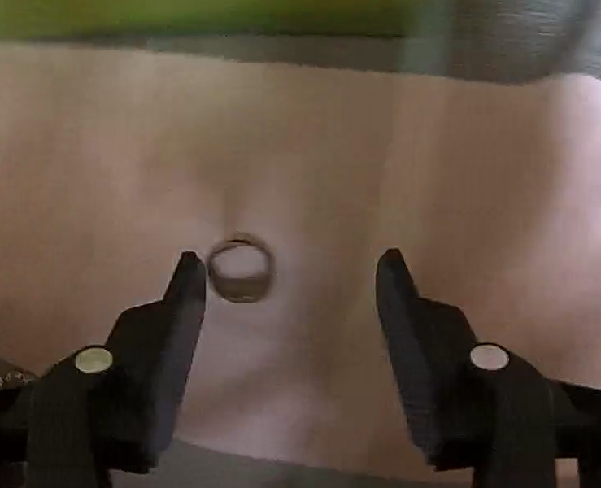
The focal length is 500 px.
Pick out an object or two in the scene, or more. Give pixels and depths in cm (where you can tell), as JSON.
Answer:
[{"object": "ring", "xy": [243, 272]}, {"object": "bed", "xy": [465, 178], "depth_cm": 15.2}]

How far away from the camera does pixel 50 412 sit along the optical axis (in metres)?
0.069

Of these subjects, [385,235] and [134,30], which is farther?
[134,30]

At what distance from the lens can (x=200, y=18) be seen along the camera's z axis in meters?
0.167

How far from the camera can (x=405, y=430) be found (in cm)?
13.9

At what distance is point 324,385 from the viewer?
146mm

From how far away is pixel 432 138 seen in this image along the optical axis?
157mm

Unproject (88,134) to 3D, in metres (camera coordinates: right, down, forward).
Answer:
(-0.081, -0.039, 0.176)

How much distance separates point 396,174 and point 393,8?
0.180 feet

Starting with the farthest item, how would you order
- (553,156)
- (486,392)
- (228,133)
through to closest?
(228,133)
(553,156)
(486,392)

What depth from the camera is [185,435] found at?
0.147 m

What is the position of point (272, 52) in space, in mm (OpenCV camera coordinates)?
(-10, -69, 172)

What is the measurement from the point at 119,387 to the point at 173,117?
0.117 metres

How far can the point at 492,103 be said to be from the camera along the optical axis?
155 millimetres

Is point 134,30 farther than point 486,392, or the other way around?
point 134,30

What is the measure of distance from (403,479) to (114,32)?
19.4 cm

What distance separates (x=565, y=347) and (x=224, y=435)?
10.6 centimetres

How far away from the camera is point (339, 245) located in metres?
0.154
